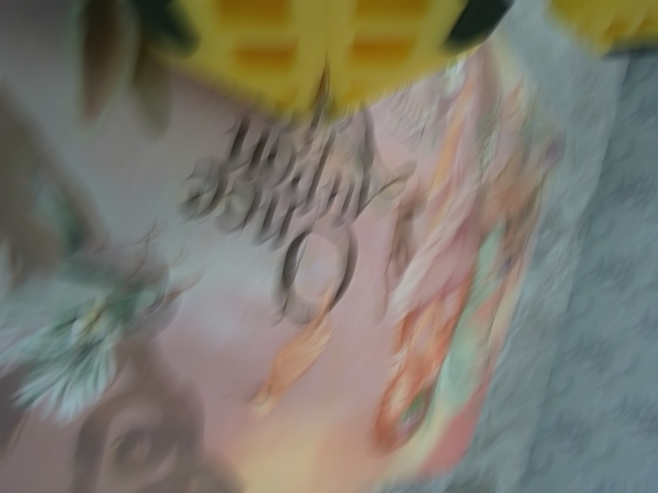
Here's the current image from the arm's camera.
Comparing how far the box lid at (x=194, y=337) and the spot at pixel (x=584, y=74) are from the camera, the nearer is the box lid at (x=194, y=337).
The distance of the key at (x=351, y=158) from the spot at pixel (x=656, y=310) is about 58.9 cm.
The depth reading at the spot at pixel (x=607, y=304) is 55.3 cm.
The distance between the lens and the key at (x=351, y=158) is 11.4 cm.
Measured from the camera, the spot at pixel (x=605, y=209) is 57.4 cm away.
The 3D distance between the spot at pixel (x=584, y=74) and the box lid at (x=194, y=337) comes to 51.2 cm.
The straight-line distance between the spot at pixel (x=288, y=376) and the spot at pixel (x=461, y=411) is 10.6 cm.
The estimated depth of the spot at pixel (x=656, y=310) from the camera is 51.4 cm.
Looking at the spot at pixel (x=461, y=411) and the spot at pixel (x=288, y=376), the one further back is the spot at pixel (x=461, y=411).
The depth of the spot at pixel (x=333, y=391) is 12.6 cm.
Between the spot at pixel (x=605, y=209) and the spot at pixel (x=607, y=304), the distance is 13.7 cm.
